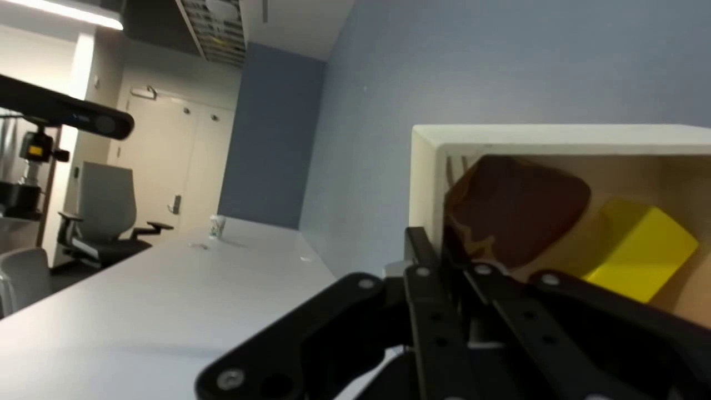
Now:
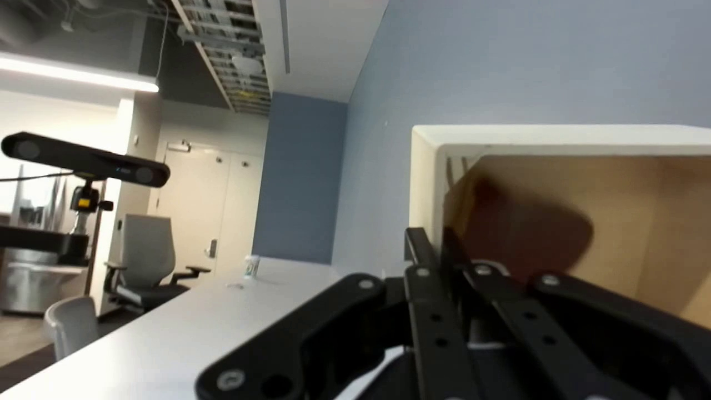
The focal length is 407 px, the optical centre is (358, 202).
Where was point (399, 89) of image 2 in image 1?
[382, 55]
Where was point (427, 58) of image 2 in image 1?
[416, 25]
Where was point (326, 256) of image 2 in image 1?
[294, 221]
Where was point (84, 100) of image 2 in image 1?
[37, 32]
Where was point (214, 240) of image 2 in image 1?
[178, 196]
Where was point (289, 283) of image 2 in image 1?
[255, 245]
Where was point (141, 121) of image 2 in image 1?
[103, 62]
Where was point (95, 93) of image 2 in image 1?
[49, 25]
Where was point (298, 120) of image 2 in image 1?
[273, 76]
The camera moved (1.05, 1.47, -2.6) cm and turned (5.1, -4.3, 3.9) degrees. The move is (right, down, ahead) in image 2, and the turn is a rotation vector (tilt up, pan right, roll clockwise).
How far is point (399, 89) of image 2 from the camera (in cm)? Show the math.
Same point in image 1: (382, 55)
Lens distortion: small
Without the rotation = (382, 55) rotated by (-5.1, 4.3, -3.9) degrees = (403, 92)
Disparity in x = 403 − 399 = 4 px, too small to triangulate
Depth ≈ 122.8 cm
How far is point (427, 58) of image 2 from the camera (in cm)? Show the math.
Same point in image 1: (416, 25)
Lens distortion: small
Without the rotation = (416, 25) rotated by (-5.1, 4.3, -3.9) degrees = (434, 60)
Disparity in x = 434 − 427 = 7 px, too small to triangulate
Depth ≈ 94.8 cm
